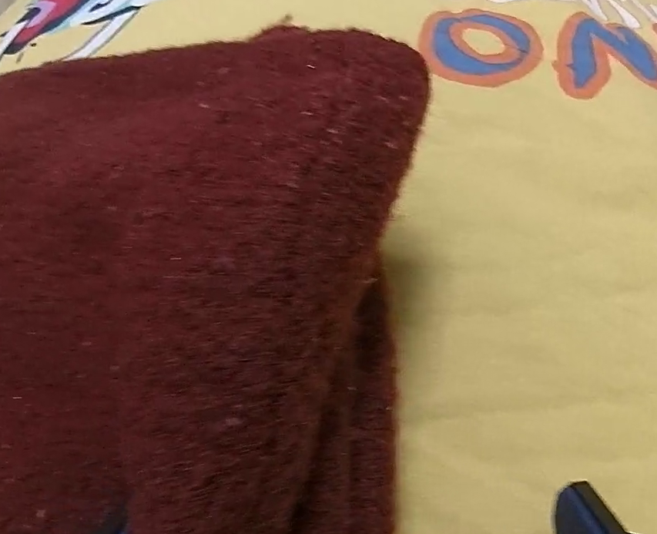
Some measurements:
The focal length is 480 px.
Which one is closer to the lens, the spot at pixel <532, 492> or the spot at pixel <111, 75>, in this image?
Answer:
The spot at pixel <532, 492>
Under 200 millimetres from the camera, the spot at pixel <166, 488>?
Answer:
Yes
Ranking the spot at pixel <481, 38> and the spot at pixel <205, 302> by distance from the camera, which comes out farther?
Answer:
The spot at pixel <481, 38>
What's the depth of the spot at pixel <618, 77> in this frame, in mm?
Answer:
246 millimetres
What depth would a depth sensor at the camera report for the spot at pixel <476, 151>, in mm?
Answer:
219 millimetres
How far from the spot at pixel <481, 38> is the spot at pixel <205, 302>, in mm?
Answer:
281 millimetres
